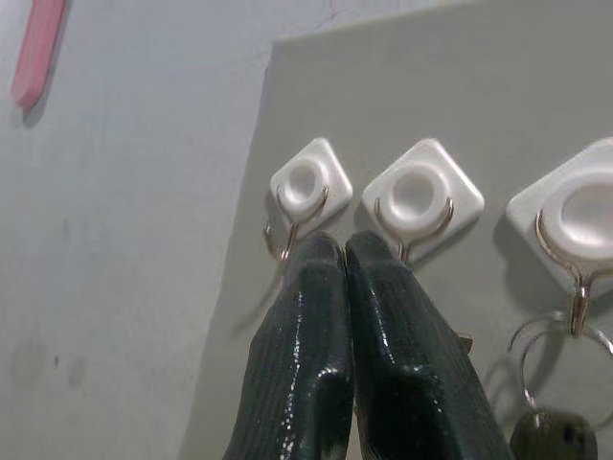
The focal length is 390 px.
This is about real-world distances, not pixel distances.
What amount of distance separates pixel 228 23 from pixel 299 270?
0.27 m

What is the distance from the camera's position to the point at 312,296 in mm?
69

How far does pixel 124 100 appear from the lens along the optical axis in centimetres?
35.6

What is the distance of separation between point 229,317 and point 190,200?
91mm

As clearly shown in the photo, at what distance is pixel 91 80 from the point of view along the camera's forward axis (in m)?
0.40

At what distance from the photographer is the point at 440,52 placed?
0.586 feet

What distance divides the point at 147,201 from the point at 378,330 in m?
0.28

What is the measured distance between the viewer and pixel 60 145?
42.0cm

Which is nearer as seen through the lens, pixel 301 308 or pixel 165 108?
pixel 301 308

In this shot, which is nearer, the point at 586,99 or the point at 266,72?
the point at 586,99

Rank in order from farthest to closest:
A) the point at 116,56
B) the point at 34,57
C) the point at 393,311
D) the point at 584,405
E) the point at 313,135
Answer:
the point at 34,57 → the point at 116,56 → the point at 313,135 → the point at 584,405 → the point at 393,311

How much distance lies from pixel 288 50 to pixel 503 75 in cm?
13.4

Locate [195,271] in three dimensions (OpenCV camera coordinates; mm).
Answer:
(-73, 29, 255)

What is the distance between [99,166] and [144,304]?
0.515 feet

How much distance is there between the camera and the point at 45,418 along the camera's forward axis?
33.1cm

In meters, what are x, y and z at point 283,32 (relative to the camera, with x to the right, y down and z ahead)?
(-0.015, -0.126, 0.249)

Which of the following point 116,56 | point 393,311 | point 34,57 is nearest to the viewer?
point 393,311

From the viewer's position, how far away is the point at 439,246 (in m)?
0.16

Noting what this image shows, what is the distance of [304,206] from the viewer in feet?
0.66

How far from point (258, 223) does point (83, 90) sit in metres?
0.31

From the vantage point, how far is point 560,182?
137mm

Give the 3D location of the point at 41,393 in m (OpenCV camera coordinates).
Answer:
(-0.234, 0.146, 0.343)

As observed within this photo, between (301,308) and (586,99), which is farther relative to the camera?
(586,99)
